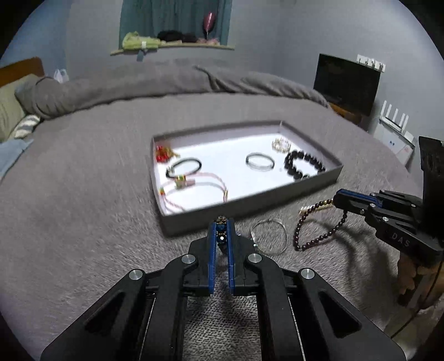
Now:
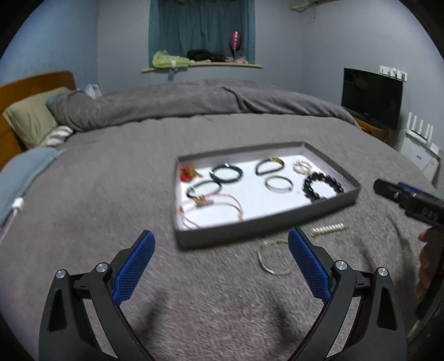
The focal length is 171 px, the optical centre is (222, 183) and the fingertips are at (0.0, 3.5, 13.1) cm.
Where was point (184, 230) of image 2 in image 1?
[169, 214]
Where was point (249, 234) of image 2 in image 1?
[236, 214]
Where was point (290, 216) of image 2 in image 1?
[276, 195]
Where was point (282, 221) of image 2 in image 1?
[268, 200]
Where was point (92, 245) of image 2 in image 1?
[68, 241]
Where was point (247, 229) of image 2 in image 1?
[234, 209]
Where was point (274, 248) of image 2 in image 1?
[265, 227]
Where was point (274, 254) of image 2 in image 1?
[265, 234]
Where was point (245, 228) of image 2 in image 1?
[232, 208]
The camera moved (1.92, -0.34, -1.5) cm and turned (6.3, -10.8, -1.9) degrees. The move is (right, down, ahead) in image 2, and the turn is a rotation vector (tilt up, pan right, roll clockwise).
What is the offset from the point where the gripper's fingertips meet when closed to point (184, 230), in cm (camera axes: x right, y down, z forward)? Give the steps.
Same point in image 1: (169, 214)
Lens distortion: small
Corrected for the turn = (169, 214) rotated by (-6.3, 10.8, 1.9) degrees = (201, 231)
Parallax in x = 201 - 184 = 17 px
Pixels from centre = 201 - 222 = -21 px
Depth = (focal length * move right - pixels from centre * move ahead) / parallax = (171 * 1.92 - (-21) * (-1.5)) / 17 = (328.32 - 31.5) / 17 = 296.82 / 17 = 17.5 cm
Right of the camera: about -3.9 cm
Down from the camera: about 5.0 cm
Offset = (right, down, depth) - fingertips = (-3.9, 5.0, 17.5) - (0.0, 3.5, 13.1) = (-3.9, 1.5, 4.4) cm
Is that point where the fingertips would close? no
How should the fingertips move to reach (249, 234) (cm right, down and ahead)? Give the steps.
Same point in image 1: (236, 214)
Lens distortion: small
Corrected for the turn = (236, 214) rotated by (-6.3, 10.8, 1.9) degrees = (269, 236)
Parallax in x = 269 - 249 = 20 px
Pixels from centre = 269 - 222 = 47 px
Depth = (focal length * move right - pixels from centre * move ahead) / parallax = (171 * 1.92 - 47 * (-1.5)) / 20 = (328.32 - (-70.5)) / 20 = 398.82 / 20 = 19.9 cm
Right of the camera: about 3.3 cm
Down from the camera: about 6.2 cm
Offset = (right, down, depth) - fingertips = (3.3, 6.2, 19.9) - (0.0, 3.5, 13.1) = (3.3, 2.7, 6.8) cm
Is that point where the fingertips would close? no
